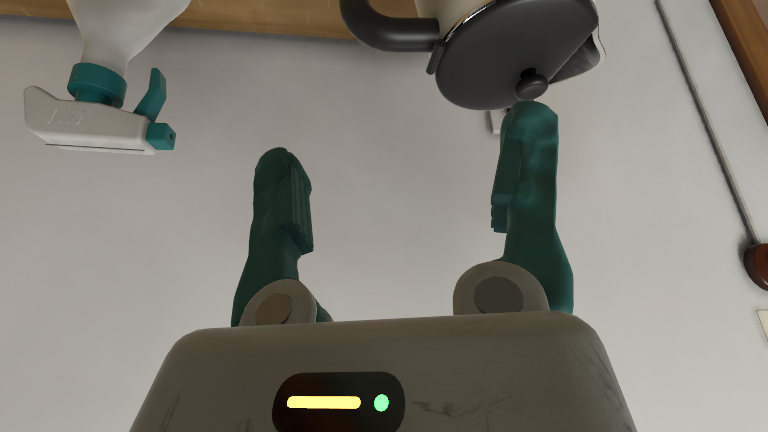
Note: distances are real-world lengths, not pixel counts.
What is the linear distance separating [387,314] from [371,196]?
0.488ft

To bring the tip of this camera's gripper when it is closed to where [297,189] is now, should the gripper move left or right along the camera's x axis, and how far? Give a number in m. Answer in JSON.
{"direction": "left", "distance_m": 0.035}

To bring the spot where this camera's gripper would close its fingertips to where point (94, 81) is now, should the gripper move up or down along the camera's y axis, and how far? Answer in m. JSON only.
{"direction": "up", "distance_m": 0.075}

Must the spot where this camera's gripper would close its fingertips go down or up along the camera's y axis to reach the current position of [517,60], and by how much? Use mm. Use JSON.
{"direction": "up", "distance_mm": 91}

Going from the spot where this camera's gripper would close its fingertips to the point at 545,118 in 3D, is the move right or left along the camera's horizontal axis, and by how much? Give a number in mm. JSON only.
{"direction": "right", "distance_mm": 43}

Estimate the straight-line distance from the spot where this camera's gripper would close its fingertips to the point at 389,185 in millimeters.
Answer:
308

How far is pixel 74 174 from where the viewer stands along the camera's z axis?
14.82 inches

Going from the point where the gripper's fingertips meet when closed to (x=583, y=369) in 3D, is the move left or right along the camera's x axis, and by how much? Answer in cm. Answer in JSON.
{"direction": "right", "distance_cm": 2.0}

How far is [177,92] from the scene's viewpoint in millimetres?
426

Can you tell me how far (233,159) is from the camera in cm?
40.9

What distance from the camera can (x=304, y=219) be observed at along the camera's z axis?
0.107 m

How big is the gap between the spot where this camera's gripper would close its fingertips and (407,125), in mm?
357

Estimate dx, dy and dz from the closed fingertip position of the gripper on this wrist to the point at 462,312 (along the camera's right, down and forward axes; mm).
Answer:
(11, 44, -57)

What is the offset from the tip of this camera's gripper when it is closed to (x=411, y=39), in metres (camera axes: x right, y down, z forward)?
(0.016, -0.106, 0.118)

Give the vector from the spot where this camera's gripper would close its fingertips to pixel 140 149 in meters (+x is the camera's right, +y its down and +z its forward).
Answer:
(-0.189, -0.026, 0.123)

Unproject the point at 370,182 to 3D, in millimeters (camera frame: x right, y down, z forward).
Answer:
(-18, -44, 426)

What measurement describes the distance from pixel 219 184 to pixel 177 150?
7.0 cm

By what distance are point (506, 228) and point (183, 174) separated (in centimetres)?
41.7

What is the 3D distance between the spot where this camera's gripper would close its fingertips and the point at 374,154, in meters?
0.325

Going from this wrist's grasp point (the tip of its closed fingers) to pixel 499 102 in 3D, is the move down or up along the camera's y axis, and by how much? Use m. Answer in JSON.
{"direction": "up", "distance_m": 0.077}
